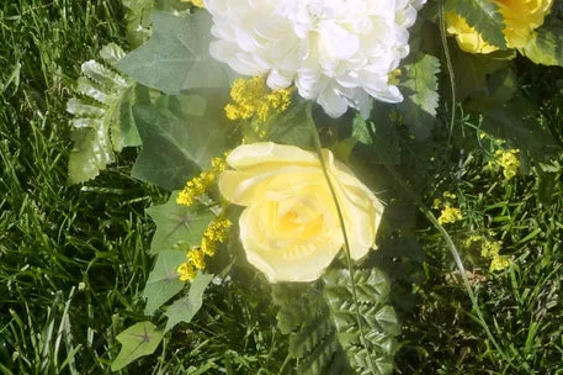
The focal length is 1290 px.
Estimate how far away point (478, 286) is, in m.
0.965
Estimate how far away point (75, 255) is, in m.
0.953
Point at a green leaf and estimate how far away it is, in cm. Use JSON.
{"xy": [344, 341], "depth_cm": 81.8}
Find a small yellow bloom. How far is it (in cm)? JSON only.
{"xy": [297, 210], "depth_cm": 78.2}
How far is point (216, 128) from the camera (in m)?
0.850
